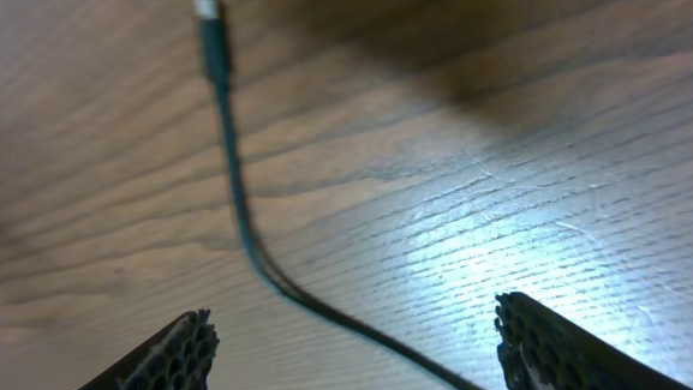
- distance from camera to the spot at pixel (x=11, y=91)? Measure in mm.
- 185 millimeters
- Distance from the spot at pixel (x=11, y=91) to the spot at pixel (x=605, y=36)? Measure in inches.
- 9.8 inches
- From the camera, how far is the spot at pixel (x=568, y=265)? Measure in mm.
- 138 millimeters
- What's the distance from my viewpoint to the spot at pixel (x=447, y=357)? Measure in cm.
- 16.7 centimeters
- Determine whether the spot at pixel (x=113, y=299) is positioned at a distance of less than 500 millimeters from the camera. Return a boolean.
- true
